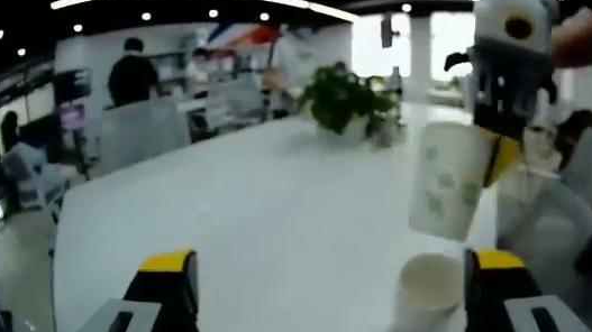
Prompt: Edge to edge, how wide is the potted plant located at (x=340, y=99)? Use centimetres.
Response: 24.2

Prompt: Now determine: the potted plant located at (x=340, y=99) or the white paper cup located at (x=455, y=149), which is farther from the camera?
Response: potted plant

